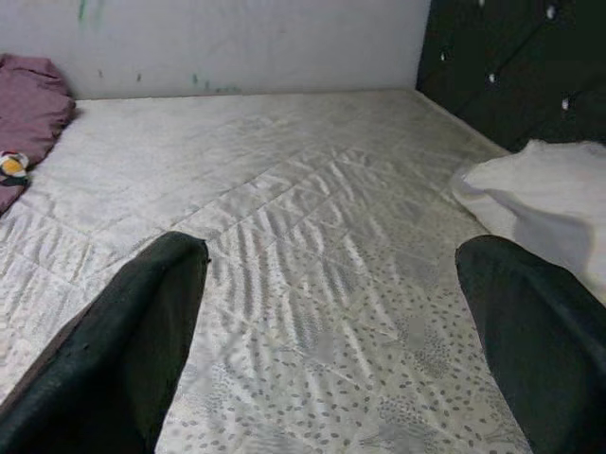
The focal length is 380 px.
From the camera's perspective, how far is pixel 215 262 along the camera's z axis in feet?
2.242

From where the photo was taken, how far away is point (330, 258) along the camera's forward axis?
70.4cm

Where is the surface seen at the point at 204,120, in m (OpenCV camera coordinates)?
(-0.307, -0.320, 1.195)

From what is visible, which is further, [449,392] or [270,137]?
[270,137]

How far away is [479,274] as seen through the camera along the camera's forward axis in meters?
0.096

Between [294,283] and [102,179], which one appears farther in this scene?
[102,179]

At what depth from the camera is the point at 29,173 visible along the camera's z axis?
2.978 ft

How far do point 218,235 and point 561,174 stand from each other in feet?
2.094

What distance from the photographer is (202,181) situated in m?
0.906

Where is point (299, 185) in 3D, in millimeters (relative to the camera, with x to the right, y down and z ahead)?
(-10, -88, 903)

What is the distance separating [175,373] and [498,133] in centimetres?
122.3

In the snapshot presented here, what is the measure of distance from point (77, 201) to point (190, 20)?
762 mm

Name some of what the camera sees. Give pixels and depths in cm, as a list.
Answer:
- pillow [539,190]: 69.1 cm

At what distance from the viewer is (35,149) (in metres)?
0.956

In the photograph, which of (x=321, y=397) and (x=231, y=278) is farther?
(x=231, y=278)

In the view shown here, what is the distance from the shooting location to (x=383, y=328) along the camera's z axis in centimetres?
58.2

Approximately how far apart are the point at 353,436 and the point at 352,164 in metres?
0.684

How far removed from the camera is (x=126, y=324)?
0.062m
